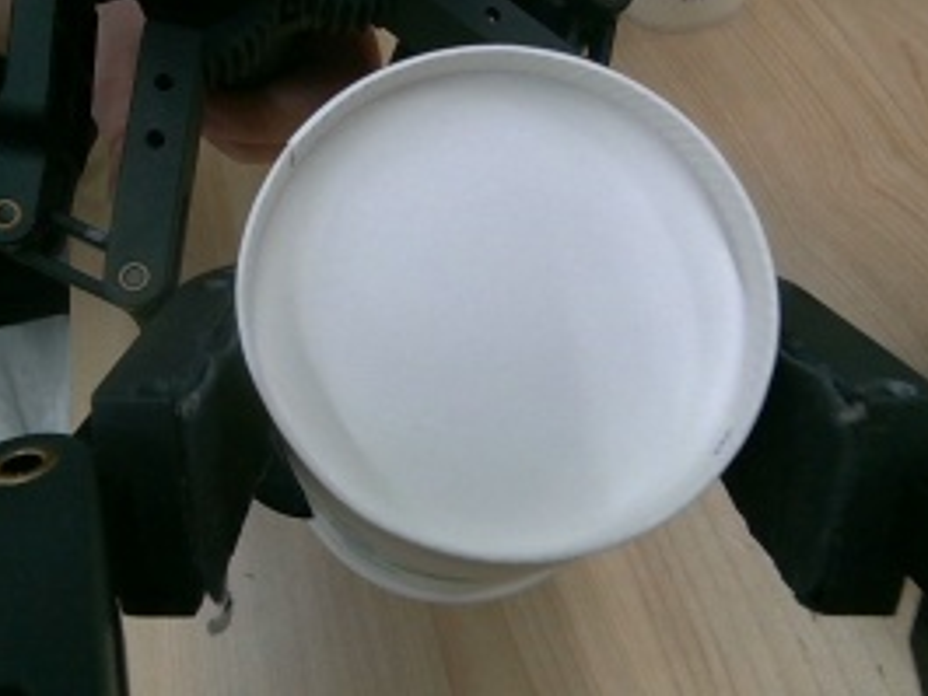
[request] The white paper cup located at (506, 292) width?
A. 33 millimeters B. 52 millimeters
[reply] B
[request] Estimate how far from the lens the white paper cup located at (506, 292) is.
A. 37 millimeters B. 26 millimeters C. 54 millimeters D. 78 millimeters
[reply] D
